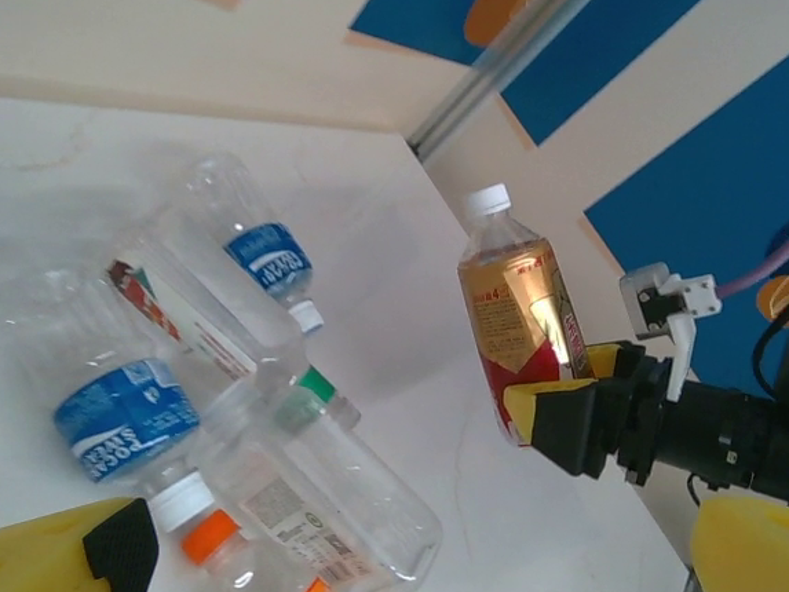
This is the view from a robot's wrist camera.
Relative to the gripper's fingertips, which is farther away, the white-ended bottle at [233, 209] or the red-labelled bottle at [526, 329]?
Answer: the white-ended bottle
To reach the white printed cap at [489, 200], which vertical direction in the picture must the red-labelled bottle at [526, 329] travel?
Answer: up
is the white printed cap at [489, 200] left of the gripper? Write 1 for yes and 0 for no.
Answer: 0
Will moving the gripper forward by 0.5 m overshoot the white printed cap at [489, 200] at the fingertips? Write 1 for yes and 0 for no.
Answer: 1
